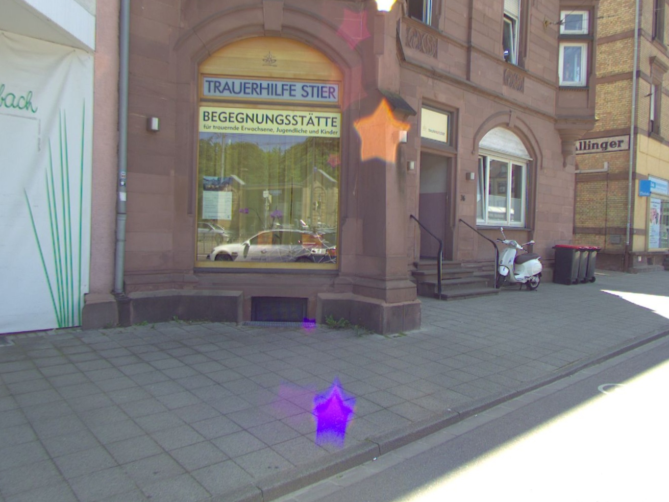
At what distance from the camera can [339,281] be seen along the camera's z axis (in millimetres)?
7182

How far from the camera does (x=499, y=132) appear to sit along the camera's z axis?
42.2 feet

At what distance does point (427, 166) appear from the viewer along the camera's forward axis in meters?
12.0

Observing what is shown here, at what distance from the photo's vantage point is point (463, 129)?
11.5m

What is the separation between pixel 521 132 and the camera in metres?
13.4

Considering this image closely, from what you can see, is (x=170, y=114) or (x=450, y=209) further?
(x=450, y=209)

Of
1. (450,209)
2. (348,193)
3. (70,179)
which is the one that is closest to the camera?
(70,179)

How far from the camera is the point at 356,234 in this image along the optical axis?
7.28 meters

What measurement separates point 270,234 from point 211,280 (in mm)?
1117

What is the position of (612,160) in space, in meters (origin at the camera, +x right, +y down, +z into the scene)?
(11.02, -3.47, 20.44)

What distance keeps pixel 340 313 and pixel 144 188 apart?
3110mm

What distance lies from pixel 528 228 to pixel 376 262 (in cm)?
847

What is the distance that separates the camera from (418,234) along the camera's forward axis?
1052 cm

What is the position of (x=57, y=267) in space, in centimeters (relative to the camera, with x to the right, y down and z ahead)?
(-331, 19, 595)

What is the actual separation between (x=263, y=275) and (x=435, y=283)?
401 cm

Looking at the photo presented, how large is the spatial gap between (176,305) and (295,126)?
295cm

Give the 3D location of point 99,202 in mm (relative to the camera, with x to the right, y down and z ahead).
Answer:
(-2950, -578, 6233)

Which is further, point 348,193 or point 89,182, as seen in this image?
point 348,193

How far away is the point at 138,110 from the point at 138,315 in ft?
8.44

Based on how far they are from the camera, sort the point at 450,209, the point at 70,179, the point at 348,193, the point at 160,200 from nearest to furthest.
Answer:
1. the point at 70,179
2. the point at 160,200
3. the point at 348,193
4. the point at 450,209

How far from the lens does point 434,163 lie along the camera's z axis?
38.9 feet

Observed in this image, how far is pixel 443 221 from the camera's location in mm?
11720

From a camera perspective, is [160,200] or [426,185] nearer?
[160,200]
